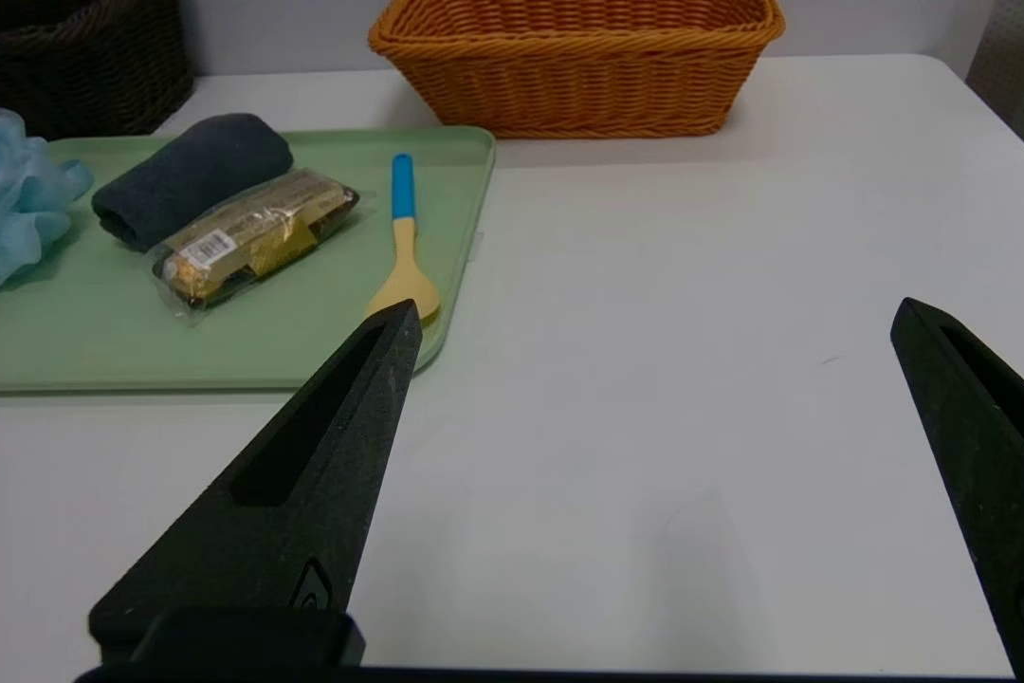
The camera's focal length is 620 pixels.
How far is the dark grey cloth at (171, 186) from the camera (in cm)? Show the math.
Real size ≈ 12.2 cm
Endpoints: (102, 225), (272, 130)
Size in the image = √((272 − 102)² + (225 − 130)²) = 195 px
Depth = focal length × real size / size in the image = 620 × 12.2 / 195 = 38.8 cm
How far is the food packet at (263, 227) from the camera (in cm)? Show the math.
Real size ≈ 11.8 cm
Endpoints: (159, 291), (338, 183)
Size in the image = √((338 − 159)² + (291 − 183)²) = 209 px
Depth = focal length × real size / size in the image = 620 × 11.8 / 209 = 35.0 cm
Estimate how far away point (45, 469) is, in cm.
27.8
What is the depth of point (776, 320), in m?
0.331
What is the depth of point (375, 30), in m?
0.435
